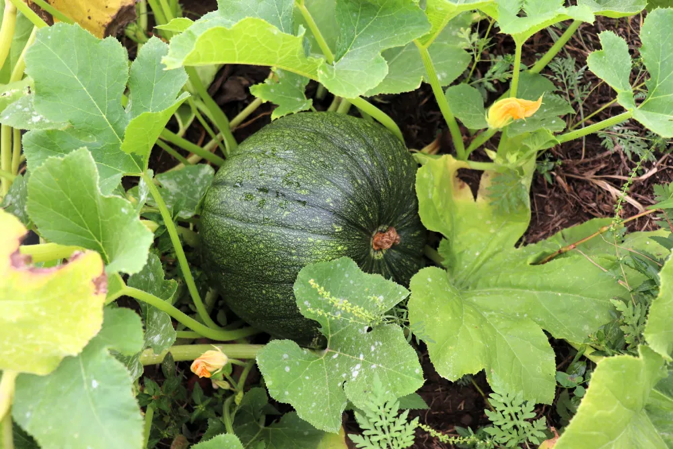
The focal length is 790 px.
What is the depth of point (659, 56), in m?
0.82
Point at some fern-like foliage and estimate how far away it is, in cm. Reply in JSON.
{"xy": [383, 421], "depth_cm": 75.5}
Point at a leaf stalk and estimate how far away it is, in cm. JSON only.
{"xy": [442, 101], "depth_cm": 94.1}
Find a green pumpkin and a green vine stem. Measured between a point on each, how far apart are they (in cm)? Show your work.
Green pumpkin: pixel (309, 214), depth: about 88.6 cm
Green vine stem: pixel (180, 252), depth: about 89.3 cm
Gap across the image: about 15.3 cm
Depth gap = 89.3 - 88.6 = 0.7 cm
Straight-line distance = sqrt(gap across the image^2 + depth gap^2) = sqrt(15.3^2 + 0.7^2) = 15.3 cm
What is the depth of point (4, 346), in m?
0.68
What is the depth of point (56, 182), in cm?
72.0
